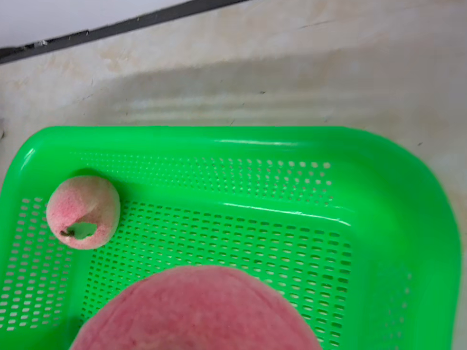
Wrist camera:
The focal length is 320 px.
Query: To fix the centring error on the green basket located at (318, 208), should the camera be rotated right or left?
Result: right
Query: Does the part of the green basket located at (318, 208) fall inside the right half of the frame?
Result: yes
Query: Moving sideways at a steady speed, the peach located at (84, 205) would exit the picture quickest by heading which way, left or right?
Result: left
